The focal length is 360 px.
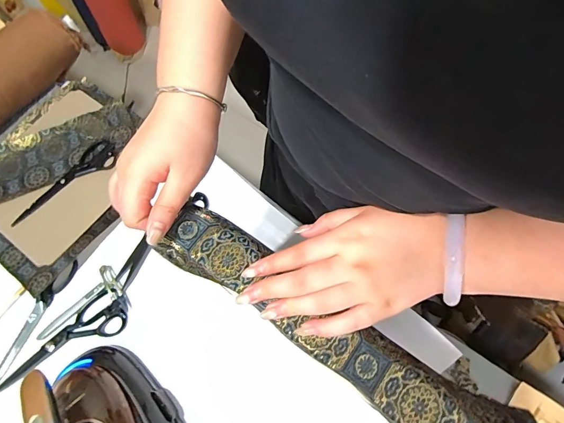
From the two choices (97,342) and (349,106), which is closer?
(349,106)

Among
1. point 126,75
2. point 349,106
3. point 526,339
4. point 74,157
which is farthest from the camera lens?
point 126,75

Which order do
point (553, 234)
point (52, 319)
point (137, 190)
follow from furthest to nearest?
point (52, 319) → point (137, 190) → point (553, 234)

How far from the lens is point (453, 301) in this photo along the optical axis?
11.29 inches

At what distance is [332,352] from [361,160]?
0.153 meters

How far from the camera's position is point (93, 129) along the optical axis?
0.787 m

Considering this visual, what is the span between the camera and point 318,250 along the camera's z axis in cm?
29.1

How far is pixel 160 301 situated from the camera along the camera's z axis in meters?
0.662

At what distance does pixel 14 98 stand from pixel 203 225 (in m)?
0.728

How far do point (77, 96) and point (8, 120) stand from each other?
0.487 feet

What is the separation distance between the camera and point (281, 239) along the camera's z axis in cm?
68.4

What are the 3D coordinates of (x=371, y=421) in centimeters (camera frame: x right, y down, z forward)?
(14.2, 33.4, 57.4)

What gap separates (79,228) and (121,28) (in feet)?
4.938

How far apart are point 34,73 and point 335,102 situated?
2.860 ft

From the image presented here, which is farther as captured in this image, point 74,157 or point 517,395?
point 74,157

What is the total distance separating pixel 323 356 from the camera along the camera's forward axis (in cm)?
28.8

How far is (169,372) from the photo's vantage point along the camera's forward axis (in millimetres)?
616

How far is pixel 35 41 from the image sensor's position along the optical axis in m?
0.782

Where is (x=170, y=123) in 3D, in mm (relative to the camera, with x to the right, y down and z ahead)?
(-95, -75, 307)

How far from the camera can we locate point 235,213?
676 millimetres

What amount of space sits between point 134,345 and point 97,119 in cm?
48.6

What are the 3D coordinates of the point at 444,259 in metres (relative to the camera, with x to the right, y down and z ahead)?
(0.123, 0.036, 0.274)

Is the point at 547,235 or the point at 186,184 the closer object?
the point at 547,235
